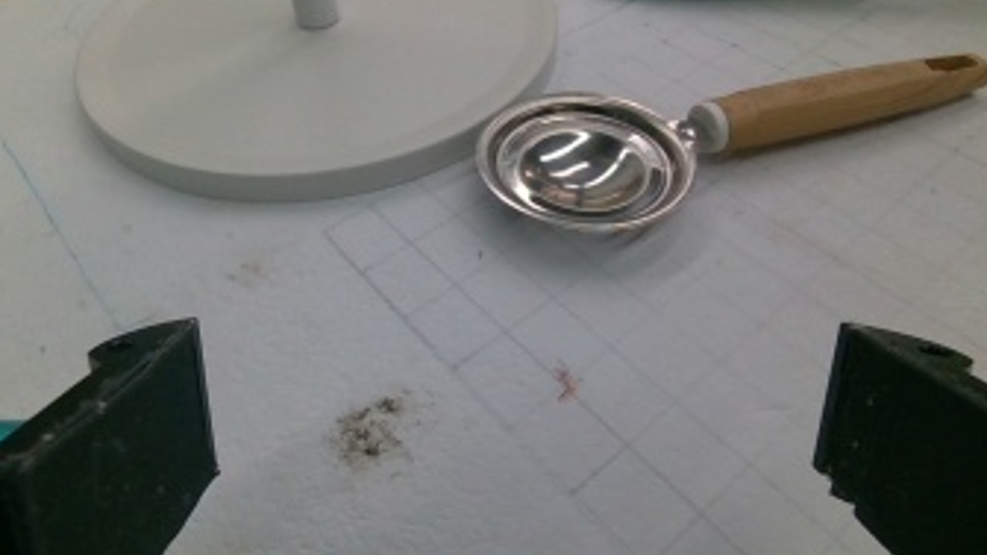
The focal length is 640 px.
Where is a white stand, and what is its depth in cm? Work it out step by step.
Pixel: (265, 98)
Opposite edges: (77, 79), (544, 79)
Span in the image = 544 − 77 = 467 px
Physical span ≈ 19.4 cm
Depth = focal length × physical span / span in the image = 640 × 19.4 / 467 = 26.6 cm
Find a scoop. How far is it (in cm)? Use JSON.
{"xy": [586, 160], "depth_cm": 21.6}
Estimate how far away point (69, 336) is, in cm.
19.6
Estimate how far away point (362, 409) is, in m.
0.176
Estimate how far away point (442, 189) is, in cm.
22.8
